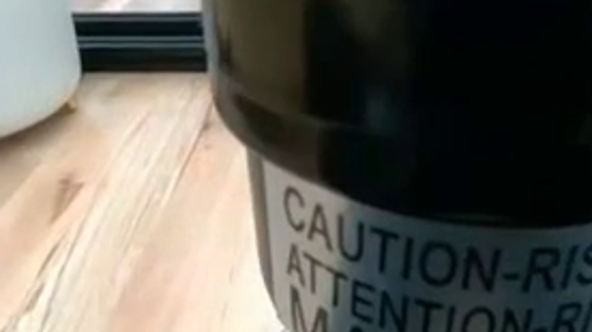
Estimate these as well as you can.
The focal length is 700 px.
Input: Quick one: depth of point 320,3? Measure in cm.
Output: 5.2 cm.
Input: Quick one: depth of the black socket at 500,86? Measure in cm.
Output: 5.0 cm.
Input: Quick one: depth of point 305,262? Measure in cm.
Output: 6.6 cm.
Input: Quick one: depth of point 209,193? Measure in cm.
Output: 37.5 cm.
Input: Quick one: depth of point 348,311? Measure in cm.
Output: 6.4 cm.
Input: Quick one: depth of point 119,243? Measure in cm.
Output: 34.6 cm.
